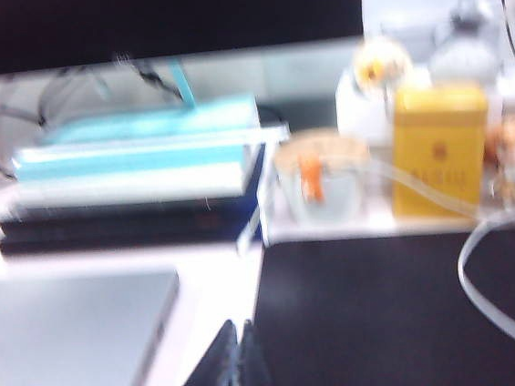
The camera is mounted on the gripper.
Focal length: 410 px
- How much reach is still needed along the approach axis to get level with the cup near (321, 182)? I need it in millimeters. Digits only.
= 277
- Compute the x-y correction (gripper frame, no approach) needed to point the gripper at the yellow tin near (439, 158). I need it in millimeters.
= right 159, down 125
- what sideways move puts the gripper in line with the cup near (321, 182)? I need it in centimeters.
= right 4.3
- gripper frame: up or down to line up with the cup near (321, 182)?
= down
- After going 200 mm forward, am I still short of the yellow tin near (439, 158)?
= yep
